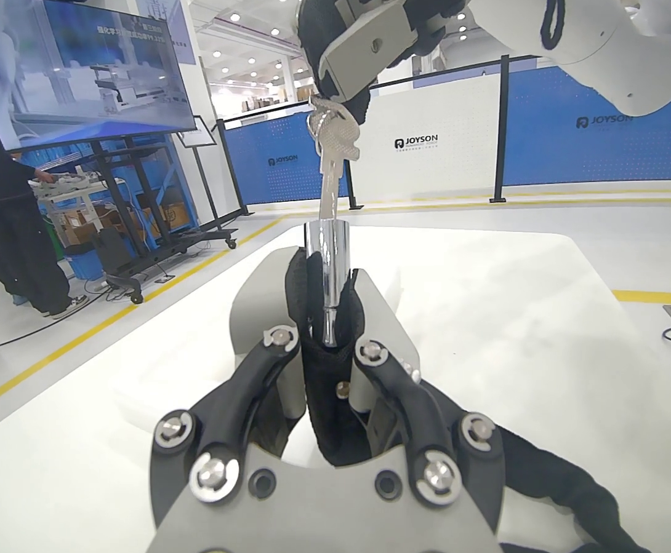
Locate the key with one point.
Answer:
(333, 150)

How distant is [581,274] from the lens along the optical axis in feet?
1.366

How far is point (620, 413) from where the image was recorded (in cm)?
22.2

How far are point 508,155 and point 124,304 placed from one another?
336.5cm

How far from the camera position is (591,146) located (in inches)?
93.48

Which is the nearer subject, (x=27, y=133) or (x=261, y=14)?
(x=27, y=133)

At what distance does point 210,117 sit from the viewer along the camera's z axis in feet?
10.872

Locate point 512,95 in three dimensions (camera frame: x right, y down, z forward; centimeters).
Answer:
(149.2, -152.9, 242.9)

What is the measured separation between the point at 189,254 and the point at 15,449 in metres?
2.773

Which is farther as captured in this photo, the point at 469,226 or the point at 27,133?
the point at 469,226

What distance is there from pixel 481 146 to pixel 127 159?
3036 millimetres

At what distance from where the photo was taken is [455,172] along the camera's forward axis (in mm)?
2922

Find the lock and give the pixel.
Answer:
(327, 244)

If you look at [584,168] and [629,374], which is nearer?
[629,374]

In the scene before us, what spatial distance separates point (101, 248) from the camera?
1950 mm

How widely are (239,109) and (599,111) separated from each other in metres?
3.981

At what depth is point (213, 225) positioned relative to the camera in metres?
3.379

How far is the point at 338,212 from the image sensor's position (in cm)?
334.0

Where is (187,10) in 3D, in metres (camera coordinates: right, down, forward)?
(-1.492, -2.689, 2.771)
